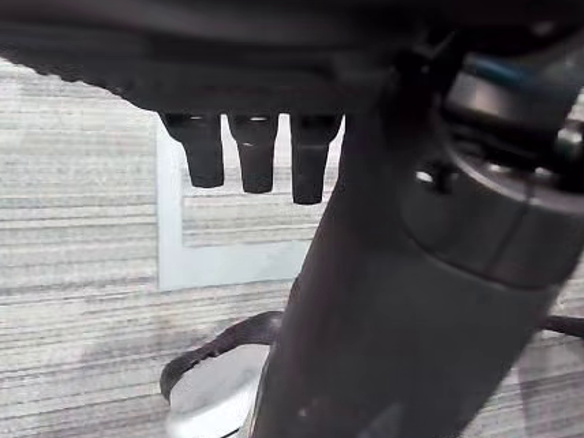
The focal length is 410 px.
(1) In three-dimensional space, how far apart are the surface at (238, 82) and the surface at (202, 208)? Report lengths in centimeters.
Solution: Just about 57.7cm.
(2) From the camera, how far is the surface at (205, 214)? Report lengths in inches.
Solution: 24.6in, roughly.
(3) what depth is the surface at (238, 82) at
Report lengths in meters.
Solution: Estimated at 0.061m.
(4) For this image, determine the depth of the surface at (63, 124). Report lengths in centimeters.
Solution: Somewhere near 58.1cm.
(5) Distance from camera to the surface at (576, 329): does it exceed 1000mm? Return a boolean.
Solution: False
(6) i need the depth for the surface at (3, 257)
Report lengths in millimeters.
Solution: Roughly 544mm from the viewpoint.
